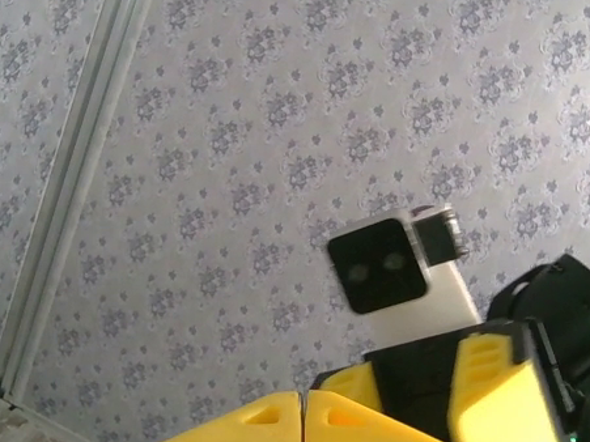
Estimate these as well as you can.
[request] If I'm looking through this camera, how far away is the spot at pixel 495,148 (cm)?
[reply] 63 cm.
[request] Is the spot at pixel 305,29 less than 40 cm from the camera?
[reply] No.
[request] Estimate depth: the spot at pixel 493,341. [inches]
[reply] 8 in.
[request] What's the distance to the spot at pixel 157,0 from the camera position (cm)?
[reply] 68 cm.
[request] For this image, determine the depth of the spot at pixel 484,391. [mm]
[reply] 160 mm.
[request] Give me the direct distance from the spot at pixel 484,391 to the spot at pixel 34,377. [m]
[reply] 0.83 m.
